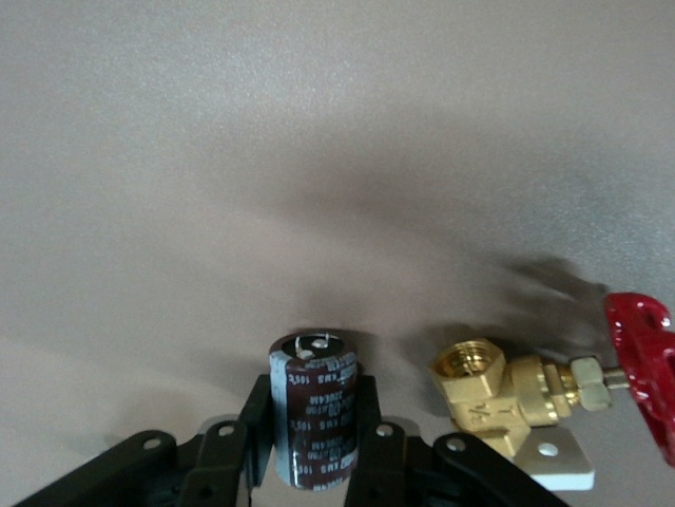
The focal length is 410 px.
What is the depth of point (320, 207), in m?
0.145
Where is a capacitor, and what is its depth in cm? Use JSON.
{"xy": [313, 429], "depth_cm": 13.0}
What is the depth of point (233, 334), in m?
0.160
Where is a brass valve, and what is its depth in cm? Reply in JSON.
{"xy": [504, 393], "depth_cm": 13.3}
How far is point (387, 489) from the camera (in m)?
0.087
